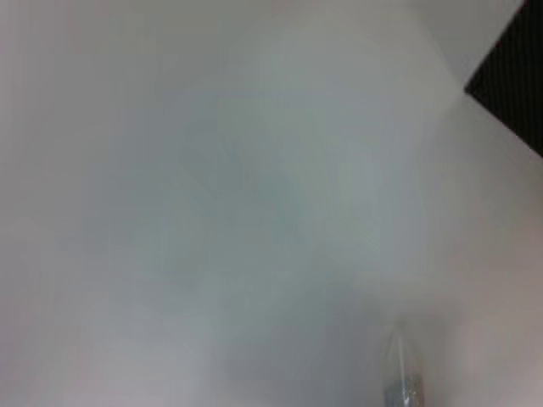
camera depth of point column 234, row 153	22.0 cm
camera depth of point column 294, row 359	20.3 cm
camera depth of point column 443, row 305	20.2 cm
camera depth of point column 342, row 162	21.6 cm
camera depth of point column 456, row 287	20.3 cm
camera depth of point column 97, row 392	20.8 cm
